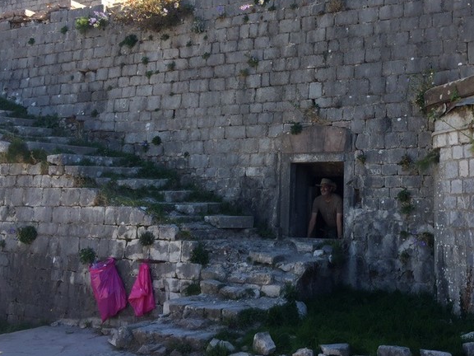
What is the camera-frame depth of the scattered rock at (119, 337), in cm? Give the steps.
Edge pixels: (109, 337), (132, 337)
Real size parallel to the image plane ≈ 26.2 cm
Size in the image = 132 - 109 = 23 px
Focal length ≈ 670 px
Distance from the camera = focal length * real size / size in the image = 670 * 26.2 / 23 = 763.2 cm
